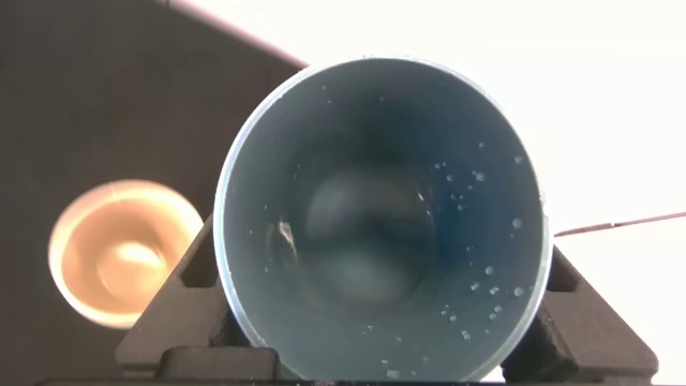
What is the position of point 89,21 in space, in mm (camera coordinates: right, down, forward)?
(-228, -159, 313)

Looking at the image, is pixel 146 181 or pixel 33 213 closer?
pixel 33 213

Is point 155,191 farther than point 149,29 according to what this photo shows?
No

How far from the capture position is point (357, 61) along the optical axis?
8.5 cm

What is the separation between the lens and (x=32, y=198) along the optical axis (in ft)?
0.854

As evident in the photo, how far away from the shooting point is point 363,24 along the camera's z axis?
45.7cm

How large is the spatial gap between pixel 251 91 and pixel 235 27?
8.0 cm

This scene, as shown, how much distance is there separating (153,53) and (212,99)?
67mm

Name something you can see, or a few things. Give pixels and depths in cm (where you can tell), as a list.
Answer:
- cream-beige cup [122,263]: 26.9 cm
- teal-green cup [382,214]

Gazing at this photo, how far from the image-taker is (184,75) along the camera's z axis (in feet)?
1.140

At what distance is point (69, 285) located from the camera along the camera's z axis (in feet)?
0.592

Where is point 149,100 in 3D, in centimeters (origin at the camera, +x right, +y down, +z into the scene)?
(-17.8, -9.0, 32.3)

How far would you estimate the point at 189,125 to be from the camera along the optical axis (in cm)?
33.6

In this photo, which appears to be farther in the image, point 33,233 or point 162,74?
point 162,74

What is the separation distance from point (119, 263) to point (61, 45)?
0.644 ft

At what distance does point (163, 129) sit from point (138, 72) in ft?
0.194

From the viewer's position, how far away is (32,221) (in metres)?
0.257

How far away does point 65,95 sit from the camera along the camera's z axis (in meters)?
0.288
